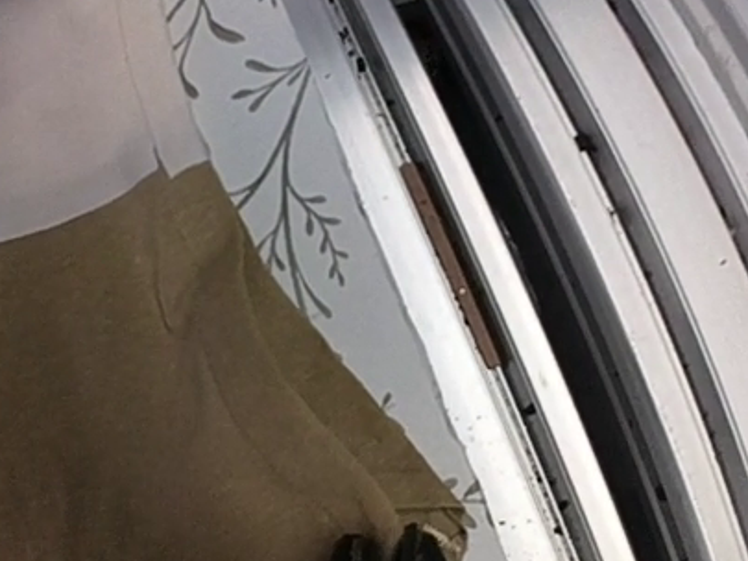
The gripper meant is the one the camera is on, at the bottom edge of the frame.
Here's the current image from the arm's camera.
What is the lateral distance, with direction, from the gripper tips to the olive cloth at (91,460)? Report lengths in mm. Left: 60 millimeters
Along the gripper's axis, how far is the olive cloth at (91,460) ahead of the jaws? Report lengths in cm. 2 centimeters
